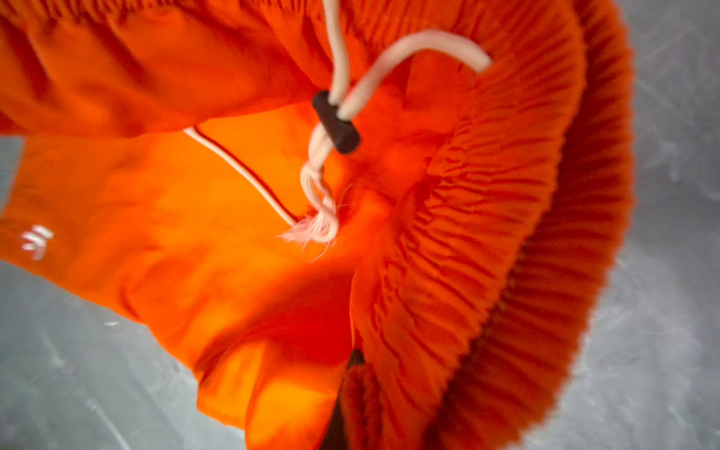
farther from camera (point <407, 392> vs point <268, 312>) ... point <268, 312>
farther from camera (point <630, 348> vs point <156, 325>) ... point <156, 325>
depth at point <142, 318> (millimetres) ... 211
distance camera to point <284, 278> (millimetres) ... 201
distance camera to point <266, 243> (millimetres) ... 204
